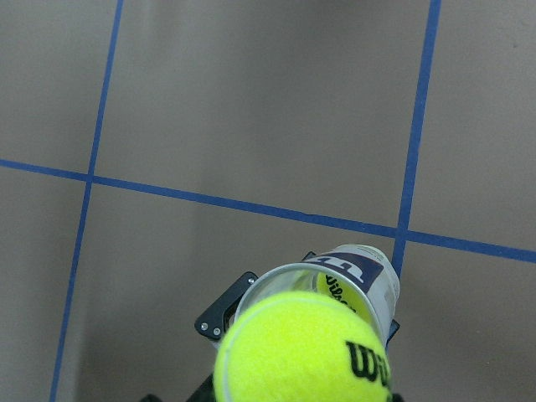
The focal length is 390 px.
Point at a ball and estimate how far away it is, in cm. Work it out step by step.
Location: (298, 347)
Edges: (219, 346), (382, 346)
Size in pixels = 382 - 219 = 163 px
Real size: about 5.4 cm
Distance = focal length * real size / size in pixels = 390 * 5.4 / 163 = 12.9 cm
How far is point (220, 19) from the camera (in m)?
0.46
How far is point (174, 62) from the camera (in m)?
0.48
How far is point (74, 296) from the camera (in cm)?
51.7
